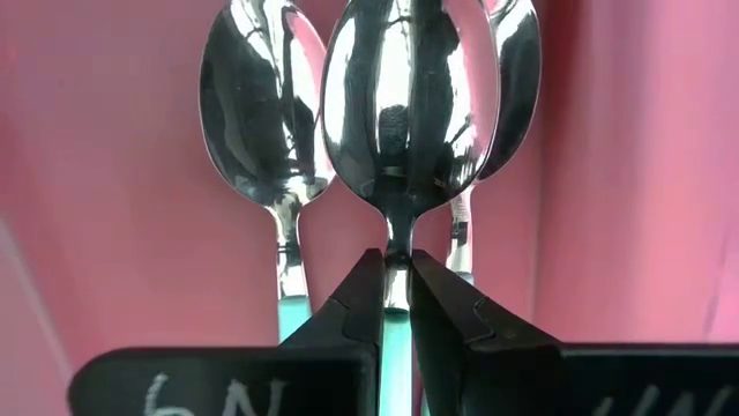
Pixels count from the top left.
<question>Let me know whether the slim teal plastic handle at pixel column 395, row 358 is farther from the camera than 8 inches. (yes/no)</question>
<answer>no</answer>
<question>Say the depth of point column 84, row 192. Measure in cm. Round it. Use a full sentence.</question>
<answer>Measured from the camera, point column 84, row 192 is 11 centimeters away.</answer>
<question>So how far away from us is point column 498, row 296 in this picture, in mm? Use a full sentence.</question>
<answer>The camera sees point column 498, row 296 at a depth of 145 millimeters.</answer>
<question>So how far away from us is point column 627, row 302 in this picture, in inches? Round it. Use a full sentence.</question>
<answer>Point column 627, row 302 has a depth from the camera of 6 inches.</answer>
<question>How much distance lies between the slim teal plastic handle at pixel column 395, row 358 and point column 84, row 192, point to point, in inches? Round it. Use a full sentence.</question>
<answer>A straight line from the slim teal plastic handle at pixel column 395, row 358 to point column 84, row 192 would be 4 inches long.</answer>
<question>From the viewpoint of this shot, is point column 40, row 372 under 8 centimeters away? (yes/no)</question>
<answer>no</answer>
